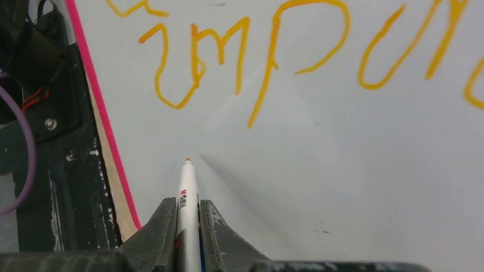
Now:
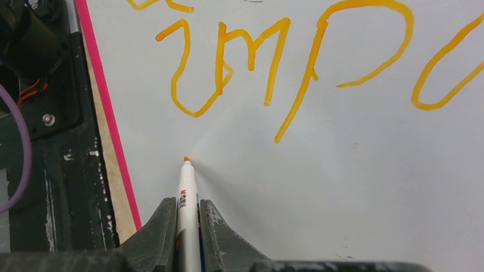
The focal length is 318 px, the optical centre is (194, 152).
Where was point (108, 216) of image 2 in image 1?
[109, 209]
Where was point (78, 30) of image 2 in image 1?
[75, 41]
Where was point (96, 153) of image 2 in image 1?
[96, 153]
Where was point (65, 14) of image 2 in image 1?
[63, 28]
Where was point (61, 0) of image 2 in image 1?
[58, 15]
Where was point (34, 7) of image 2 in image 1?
[35, 22]
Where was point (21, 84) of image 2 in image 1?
[24, 93]
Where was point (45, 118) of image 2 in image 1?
[48, 122]
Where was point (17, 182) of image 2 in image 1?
[22, 183]
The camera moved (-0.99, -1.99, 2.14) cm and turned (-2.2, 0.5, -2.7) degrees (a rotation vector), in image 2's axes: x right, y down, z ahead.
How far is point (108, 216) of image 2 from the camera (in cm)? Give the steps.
In image 1: (109, 209)
Lens distortion: small
With the camera's turn undone = (109, 209) rotated by (2.2, -0.5, 2.7) degrees = (104, 192)
Disparity in y = 192 - 216 = -24 px
Pixels from centre = 192 - 152 = 40 px
Depth = (focal length · move down - pixels from centre · move ahead) / disparity = (318 · (-1.99) - 40 · 2.14) / (-24) = (-632.82 - 85.6) / (-24) = -718.42 / (-24) = 29.9 cm
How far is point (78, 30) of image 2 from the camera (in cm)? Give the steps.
In image 1: (75, 41)
Lens distortion: small
With the camera's turn undone = (75, 41) rotated by (2.2, -0.5, 2.7) degrees = (76, 21)
Disparity in y = 21 - 30 = -9 px, too small to triangulate
Estimated depth ≈ 39.1 cm
